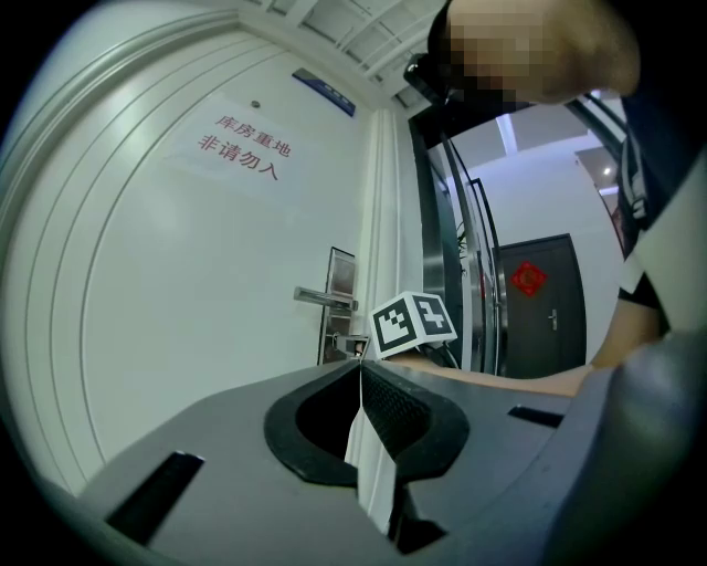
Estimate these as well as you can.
<question>Give the 3D distance separating the surface at [432, 301] and the surface at [240, 179].</question>
<answer>About 39.7 cm apart.</answer>
<question>As seen in the photo, which lies farther from the camera: the surface at [432, 301] or the surface at [245, 167]?</question>
<answer>The surface at [245, 167] is further away.</answer>
<question>How much greater is the camera distance to the surface at [240, 179] than to the surface at [224, 366]?</question>
<answer>The surface at [240, 179] is farther by 4.1 cm.</answer>
<question>Can you tell if the surface at [256, 155] is closer to the camera than the surface at [387, 174]? Write 1 for yes and 0 for no.</question>
<answer>1</answer>
